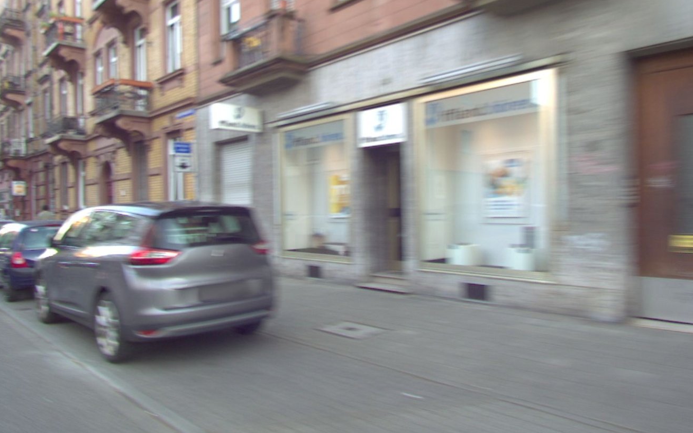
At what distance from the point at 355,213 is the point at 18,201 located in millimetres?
26977

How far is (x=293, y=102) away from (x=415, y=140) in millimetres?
3286

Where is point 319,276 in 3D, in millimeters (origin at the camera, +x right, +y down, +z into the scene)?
(-515, 1125, 10154)

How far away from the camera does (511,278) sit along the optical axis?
23.2 ft

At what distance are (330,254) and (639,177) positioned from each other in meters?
6.08

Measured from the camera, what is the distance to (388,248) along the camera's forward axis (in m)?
9.57

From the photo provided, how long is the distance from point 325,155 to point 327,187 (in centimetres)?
70

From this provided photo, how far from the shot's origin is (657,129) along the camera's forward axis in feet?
20.0

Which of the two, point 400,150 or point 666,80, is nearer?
point 666,80

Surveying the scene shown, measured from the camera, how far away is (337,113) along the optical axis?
9.57 meters

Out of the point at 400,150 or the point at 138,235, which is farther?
the point at 400,150

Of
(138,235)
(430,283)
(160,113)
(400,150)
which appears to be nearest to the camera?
(138,235)

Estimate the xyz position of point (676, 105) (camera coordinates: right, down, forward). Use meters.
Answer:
(3.65, -1.19, 5.97)

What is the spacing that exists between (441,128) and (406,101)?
0.71 meters

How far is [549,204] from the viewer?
295 inches

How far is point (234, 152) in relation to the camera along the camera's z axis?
12.8 meters

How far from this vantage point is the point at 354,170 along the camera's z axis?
30.4ft

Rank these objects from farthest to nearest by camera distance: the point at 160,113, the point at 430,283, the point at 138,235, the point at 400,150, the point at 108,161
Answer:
the point at 108,161 → the point at 160,113 → the point at 400,150 → the point at 430,283 → the point at 138,235

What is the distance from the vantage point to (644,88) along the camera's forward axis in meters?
6.16

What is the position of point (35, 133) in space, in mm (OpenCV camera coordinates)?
(-16082, -4158, 26723)

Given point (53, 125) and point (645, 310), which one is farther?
point (53, 125)

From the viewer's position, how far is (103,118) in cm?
1596

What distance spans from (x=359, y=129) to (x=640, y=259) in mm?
4734
